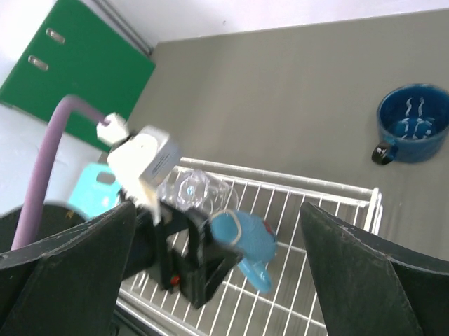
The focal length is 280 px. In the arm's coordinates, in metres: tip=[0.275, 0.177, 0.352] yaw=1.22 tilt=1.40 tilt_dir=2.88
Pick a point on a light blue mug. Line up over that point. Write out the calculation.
Light blue mug: at (242, 230)
Going straight down, the gripper lands at: (322, 279)
Offset right in the image ≈ -0.070 m
Offset up in the image ≈ 0.049 m
Image right, in the arm's axes = (cos(yaw), sin(yaw)) = (cos(1.22), sin(1.22)) = (0.344, 0.939)
Image up, in the arm's axes = (-sin(yaw), cos(yaw)) = (-0.939, 0.344)
Move = offset right × image right + offset up × image up = -0.070 × (0.344, 0.939) + 0.049 × (-0.939, 0.344) = (-0.070, -0.049) m
New position = tip + move = (0.275, 0.177) + (-0.070, -0.049) = (0.205, 0.128) m
Distance to move = √((-0.070)² + (-0.049)²) = 0.085 m
Lined up already (within 0.02 m)? 0.085 ≥ 0.02, so no
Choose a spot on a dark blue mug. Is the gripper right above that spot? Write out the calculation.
Dark blue mug: at (414, 112)
Going straight down, the gripper lands at: (322, 279)
Offset right in the image ≈ 0.180 m
Offset up in the image ≈ 0.218 m
Image right, in the arm's axes = (cos(yaw), sin(yaw)) = (cos(1.22), sin(1.22)) = (0.344, 0.939)
Image up, in the arm's axes = (-sin(yaw), cos(yaw)) = (-0.939, 0.344)
Move = offset right × image right + offset up × image up = 0.180 × (0.344, 0.939) + 0.218 × (-0.939, 0.344) = (-0.143, 0.244) m
New position = tip + move = (0.275, 0.177) + (-0.143, 0.244) = (0.132, 0.421) m
Distance to move = √((-0.143)² + 0.244²) = 0.283 m
Lined up (within 0.02 m)? 0.283 ≥ 0.02, so no
